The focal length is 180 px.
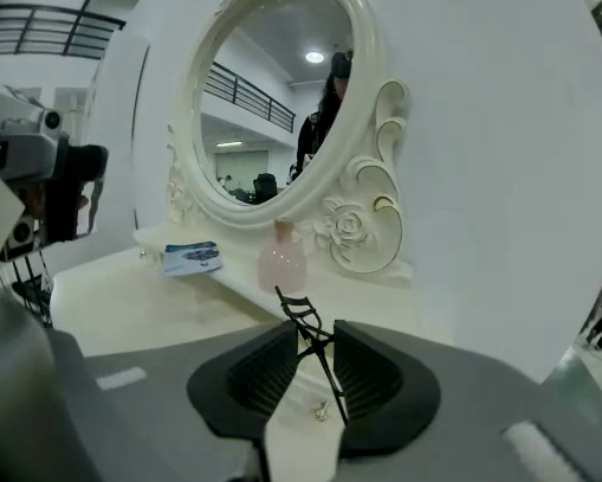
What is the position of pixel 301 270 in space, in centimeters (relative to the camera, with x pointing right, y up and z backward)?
(0.0, -4.4, -26.3)

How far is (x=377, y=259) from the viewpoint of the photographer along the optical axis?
273 mm

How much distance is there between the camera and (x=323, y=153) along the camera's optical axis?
0.262m

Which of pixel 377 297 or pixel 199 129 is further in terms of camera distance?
pixel 199 129

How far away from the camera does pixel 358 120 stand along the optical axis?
22.4cm

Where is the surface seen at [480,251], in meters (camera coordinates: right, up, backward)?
(0.287, -0.021, -0.208)

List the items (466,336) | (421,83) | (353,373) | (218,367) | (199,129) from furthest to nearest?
(199,129)
(466,336)
(421,83)
(353,373)
(218,367)

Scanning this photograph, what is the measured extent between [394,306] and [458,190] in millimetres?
204

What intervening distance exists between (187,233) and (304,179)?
374 mm

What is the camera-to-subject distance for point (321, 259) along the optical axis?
1.050ft

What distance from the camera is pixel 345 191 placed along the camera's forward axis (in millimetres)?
269

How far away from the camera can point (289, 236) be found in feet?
0.840

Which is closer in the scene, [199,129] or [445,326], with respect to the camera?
[445,326]

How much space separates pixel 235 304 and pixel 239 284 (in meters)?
0.110

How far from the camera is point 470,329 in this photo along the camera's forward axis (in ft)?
0.789

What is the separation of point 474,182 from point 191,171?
599mm

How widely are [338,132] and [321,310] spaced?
26.3 cm

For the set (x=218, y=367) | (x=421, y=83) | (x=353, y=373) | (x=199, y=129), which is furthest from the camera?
(x=199, y=129)

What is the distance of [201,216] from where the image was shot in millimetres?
439

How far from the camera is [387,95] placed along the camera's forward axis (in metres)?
0.194

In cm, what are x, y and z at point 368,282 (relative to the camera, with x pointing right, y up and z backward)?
(11.3, -7.1, -28.7)

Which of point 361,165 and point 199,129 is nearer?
point 361,165

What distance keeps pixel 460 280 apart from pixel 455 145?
21.8 cm
